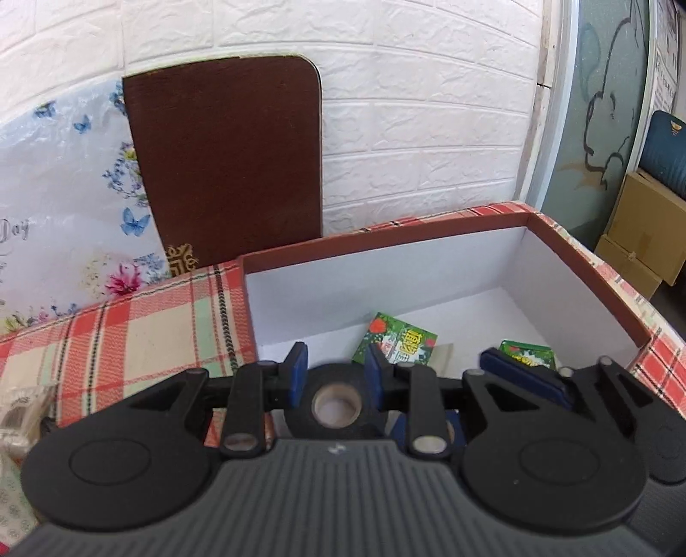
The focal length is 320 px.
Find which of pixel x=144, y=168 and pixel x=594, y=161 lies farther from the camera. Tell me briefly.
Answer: Pixel x=594, y=161 is farther.
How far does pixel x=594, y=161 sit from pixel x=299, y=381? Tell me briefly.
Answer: About 106.5 centimeters.
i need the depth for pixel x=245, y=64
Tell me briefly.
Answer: Around 25.9 centimeters.
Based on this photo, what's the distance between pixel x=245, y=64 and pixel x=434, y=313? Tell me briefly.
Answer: About 31.5 centimeters.
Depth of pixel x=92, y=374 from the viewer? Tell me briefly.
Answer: It's about 23.3 centimeters away.
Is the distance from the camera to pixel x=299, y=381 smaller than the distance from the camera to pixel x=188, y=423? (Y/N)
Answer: N.
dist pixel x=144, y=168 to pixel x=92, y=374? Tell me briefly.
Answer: About 21.0 centimeters apart.
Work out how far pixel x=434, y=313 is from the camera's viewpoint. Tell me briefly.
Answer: I'd estimate 30.8 centimeters.
